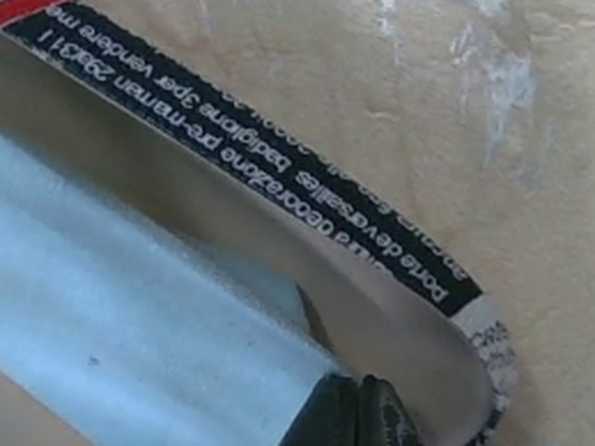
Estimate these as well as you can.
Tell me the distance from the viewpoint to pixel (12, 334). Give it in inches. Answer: 6.8 in
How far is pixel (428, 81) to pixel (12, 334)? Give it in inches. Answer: 3.6 in
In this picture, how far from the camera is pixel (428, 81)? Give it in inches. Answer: 6.5 in
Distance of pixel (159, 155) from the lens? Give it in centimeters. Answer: 15.5 cm
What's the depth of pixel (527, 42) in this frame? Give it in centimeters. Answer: 16.1 cm
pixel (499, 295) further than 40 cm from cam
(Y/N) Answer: N
